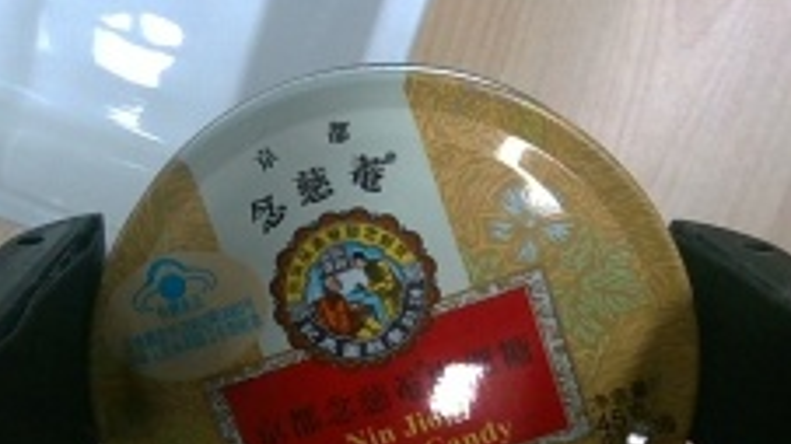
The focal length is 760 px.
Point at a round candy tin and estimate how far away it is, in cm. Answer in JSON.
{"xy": [397, 337], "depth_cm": 8.3}
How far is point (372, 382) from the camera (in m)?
0.08
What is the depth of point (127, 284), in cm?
8.5
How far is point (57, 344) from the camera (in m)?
0.08
